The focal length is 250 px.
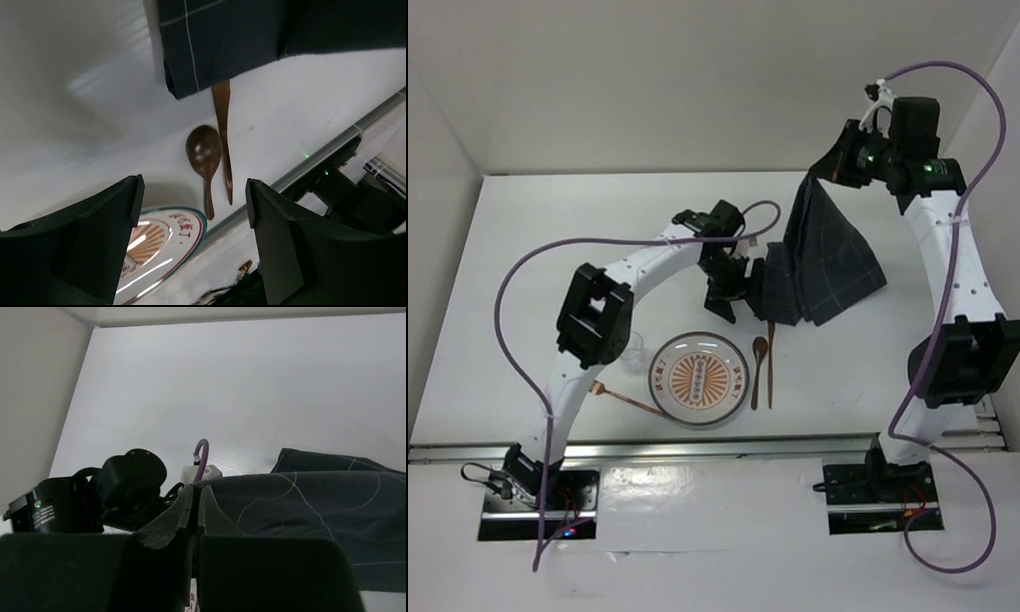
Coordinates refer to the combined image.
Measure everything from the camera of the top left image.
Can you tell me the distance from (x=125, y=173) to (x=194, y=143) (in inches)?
2.21

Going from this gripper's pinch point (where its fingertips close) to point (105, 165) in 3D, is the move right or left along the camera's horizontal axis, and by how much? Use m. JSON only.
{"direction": "left", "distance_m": 0.058}

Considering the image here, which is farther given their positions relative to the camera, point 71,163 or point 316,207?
point 316,207

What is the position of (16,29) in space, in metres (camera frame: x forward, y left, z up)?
(0.090, 0.068, 0.045)

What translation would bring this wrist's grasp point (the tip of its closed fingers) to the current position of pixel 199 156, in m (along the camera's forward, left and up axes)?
(0.052, -0.004, 0.016)

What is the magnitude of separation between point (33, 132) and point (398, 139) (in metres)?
0.760

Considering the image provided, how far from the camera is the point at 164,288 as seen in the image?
1.346 feet

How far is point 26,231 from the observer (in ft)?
0.223

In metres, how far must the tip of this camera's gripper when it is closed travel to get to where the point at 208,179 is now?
0.087

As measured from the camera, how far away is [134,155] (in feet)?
0.566

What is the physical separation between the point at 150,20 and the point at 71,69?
42 millimetres

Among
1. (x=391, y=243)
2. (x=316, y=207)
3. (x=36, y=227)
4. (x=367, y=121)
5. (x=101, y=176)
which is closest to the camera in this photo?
(x=391, y=243)

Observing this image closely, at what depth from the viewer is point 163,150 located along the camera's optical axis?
0.609 feet

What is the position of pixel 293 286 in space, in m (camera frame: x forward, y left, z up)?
(0.069, -0.025, -0.036)

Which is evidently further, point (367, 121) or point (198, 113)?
point (367, 121)

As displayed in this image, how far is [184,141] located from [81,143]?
0.250 feet

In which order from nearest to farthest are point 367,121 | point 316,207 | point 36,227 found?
point 36,227
point 367,121
point 316,207

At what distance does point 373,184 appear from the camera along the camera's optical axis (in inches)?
29.30

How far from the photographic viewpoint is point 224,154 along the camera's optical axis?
0.770 ft

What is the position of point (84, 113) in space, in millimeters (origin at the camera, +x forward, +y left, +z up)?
(128, 61, 21)

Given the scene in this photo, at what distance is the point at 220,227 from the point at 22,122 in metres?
0.315

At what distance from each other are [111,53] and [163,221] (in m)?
0.177

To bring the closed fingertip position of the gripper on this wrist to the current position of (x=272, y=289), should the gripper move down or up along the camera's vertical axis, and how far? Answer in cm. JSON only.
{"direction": "down", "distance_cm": 3.2}

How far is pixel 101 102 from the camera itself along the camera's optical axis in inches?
5.10

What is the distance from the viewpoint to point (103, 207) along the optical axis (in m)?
0.096

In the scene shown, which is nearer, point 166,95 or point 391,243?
point 391,243

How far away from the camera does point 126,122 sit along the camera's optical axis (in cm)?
14.9
